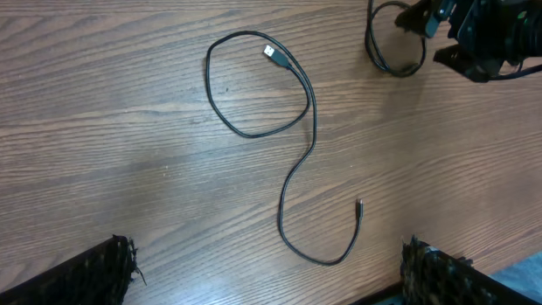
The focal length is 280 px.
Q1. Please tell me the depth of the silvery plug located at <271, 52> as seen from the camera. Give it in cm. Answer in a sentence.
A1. It's roughly 41.4 centimetres from the lens.

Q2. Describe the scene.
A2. A thin black cable lies in a loose curve on a brown wood-grain surface. Dark gripper fingers show at the bottom left and bottom right, and another black robotic device with a coiled cable is at the top right. A bit of blue fabric is visible in the bottom right corner.

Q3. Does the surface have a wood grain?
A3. Yes, the surface has a visible wood grain.

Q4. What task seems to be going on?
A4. A robot appears to be getting ready to handle a loose black cable on the table.

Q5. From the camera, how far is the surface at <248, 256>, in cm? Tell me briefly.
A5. 41.9 centimetres, roughly.

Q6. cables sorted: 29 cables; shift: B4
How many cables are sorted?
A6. 29 cables

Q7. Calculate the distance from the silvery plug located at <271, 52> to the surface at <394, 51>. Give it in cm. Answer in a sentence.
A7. They're about 23.3 centimetres apart.

